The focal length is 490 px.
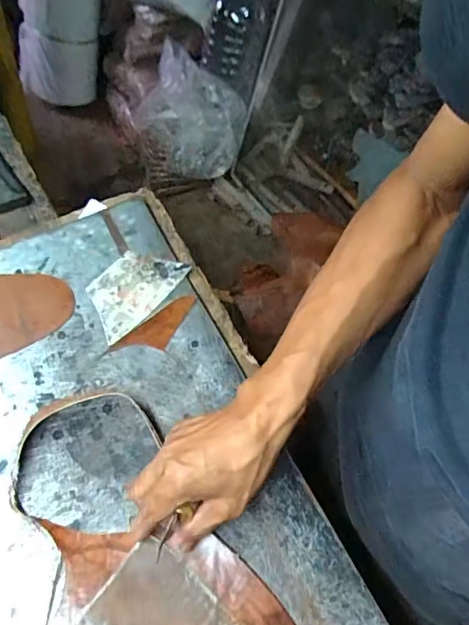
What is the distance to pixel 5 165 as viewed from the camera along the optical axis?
2.142 feet

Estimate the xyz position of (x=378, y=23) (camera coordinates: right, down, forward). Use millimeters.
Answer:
(384, -787, 1507)

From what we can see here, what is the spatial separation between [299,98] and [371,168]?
0.348 meters

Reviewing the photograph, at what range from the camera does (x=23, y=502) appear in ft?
1.307

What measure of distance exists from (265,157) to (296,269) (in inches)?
19.67

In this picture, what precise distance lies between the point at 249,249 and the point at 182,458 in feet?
4.871

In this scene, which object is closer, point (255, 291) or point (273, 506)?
point (273, 506)

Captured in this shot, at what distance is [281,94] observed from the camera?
1.775 m

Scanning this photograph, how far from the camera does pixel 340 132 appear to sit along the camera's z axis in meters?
1.715

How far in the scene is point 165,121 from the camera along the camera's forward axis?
172.1cm

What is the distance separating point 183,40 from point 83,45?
513 millimetres

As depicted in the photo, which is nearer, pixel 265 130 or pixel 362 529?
pixel 362 529

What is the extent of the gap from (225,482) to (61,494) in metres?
0.161

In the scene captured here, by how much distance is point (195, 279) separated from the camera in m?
0.539

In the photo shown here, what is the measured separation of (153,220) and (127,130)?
1.528 m

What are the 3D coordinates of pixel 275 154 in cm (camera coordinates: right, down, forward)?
(13.4, -56.3, 189.6)

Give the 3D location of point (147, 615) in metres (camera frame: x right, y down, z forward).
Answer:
(-0.070, 0.242, 0.359)

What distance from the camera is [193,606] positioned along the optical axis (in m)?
0.366

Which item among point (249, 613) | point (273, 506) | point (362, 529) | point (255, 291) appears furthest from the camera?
point (255, 291)

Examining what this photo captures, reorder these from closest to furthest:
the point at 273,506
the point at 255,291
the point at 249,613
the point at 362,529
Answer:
the point at 249,613 < the point at 273,506 < the point at 362,529 < the point at 255,291

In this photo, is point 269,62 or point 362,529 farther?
point 269,62

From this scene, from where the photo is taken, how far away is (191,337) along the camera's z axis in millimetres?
500

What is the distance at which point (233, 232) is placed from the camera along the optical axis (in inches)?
73.13
